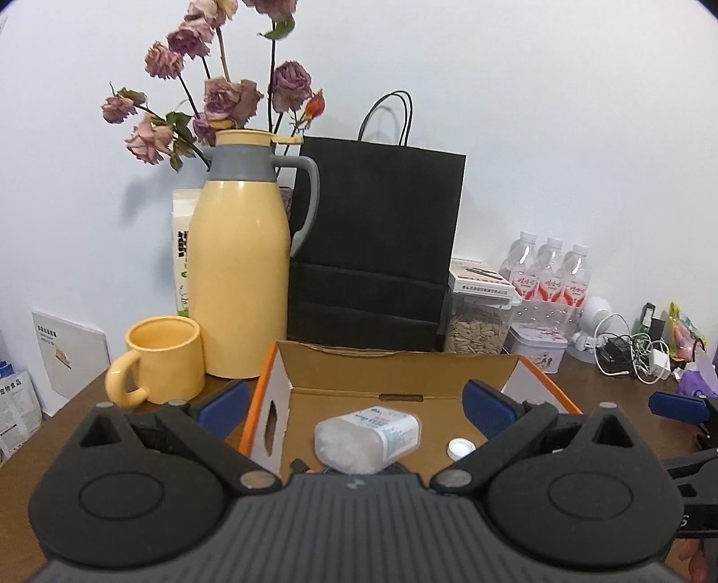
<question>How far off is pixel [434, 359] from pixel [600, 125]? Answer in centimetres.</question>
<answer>Looks like 59.9 centimetres.</answer>
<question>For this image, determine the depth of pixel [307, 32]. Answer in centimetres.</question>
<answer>It's roughly 47.8 centimetres from the lens.</answer>
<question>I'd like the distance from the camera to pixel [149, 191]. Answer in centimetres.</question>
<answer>Close to 59.7 centimetres.</answer>
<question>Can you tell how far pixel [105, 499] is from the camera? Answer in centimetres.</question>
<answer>Depth: 4.1 centimetres.</answer>
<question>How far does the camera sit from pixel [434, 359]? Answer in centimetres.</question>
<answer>I'd estimate 39.7 centimetres.</answer>
